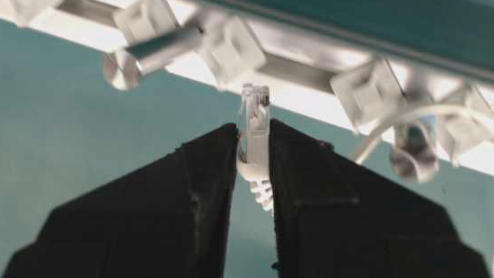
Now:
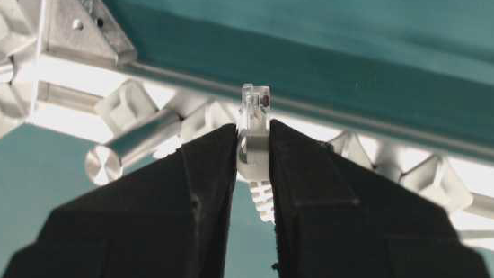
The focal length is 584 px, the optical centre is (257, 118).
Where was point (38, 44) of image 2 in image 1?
out of view
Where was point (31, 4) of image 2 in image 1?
out of view
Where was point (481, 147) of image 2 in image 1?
[296, 17]
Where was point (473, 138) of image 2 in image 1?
[294, 10]
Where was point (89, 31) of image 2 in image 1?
out of view
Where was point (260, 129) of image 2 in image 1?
moved
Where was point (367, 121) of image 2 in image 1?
out of view
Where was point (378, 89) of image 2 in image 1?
out of view
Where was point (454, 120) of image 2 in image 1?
out of view
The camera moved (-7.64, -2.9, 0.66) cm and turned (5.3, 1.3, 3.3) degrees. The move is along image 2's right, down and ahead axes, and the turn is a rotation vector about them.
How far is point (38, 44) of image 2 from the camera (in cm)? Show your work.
Match in image 1: out of view, so can't triangulate
Depth by eye ≈ 22.7 cm
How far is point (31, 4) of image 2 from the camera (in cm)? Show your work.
Match in image 1: out of view, so can't triangulate
Depth by eye ≈ 22.4 cm
